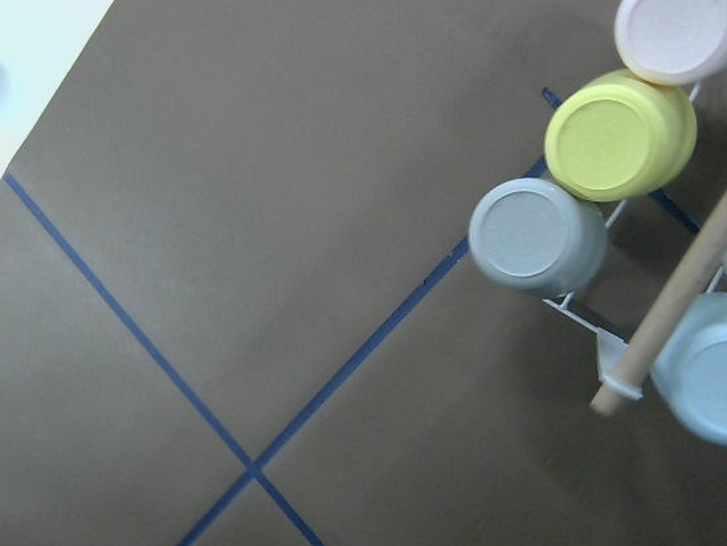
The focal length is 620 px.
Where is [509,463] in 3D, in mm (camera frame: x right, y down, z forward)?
(114, 149, 480)

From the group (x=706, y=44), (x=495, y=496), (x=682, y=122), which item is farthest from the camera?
(x=495, y=496)

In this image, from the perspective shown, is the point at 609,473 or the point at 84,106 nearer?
the point at 609,473

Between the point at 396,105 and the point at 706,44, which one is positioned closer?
the point at 706,44

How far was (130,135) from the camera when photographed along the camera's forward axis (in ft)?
1.930

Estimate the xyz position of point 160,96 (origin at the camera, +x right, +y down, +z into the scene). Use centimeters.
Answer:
(-18.8, -16.4, 57.4)

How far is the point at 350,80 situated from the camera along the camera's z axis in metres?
0.508

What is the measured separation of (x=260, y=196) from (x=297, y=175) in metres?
0.040

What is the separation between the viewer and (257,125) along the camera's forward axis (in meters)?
0.540

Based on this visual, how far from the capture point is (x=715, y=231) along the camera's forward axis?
267 millimetres

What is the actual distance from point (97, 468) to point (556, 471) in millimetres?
448

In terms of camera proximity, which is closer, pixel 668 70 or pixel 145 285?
pixel 668 70

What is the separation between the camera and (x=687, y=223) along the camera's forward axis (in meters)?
0.427

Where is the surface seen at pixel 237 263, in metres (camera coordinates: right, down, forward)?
(-0.113, -0.009, 0.556)

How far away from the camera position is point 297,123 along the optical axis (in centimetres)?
52.7

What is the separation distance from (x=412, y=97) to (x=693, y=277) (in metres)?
0.283

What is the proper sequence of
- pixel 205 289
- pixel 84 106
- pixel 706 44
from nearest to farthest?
pixel 706 44 → pixel 205 289 → pixel 84 106

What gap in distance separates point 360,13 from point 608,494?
42.2 centimetres

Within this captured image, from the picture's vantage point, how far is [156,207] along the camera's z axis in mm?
583

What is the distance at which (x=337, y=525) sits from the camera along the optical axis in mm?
535

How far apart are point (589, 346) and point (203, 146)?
1.219ft

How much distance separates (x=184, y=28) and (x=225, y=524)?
0.457m

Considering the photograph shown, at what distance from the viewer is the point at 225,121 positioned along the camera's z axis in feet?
1.809
